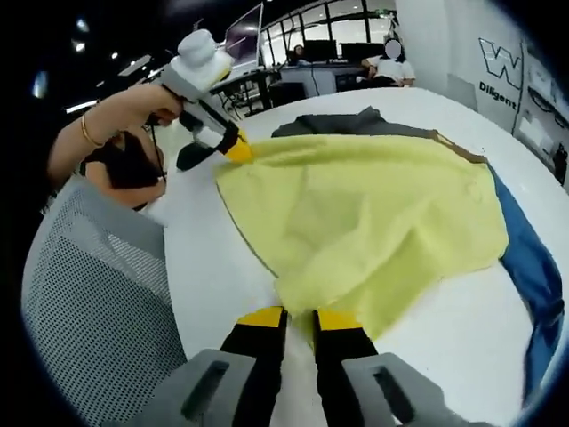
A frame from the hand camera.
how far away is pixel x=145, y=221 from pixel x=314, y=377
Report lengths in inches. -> Roughly 10.3 inches.
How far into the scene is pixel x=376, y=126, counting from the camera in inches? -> Roughly 11.3 inches.
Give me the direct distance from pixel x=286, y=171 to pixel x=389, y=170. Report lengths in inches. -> Roughly 5.1 inches.
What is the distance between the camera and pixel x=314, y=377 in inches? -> Roughly 3.7 inches.
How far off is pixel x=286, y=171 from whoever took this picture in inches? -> Roughly 9.2 inches.
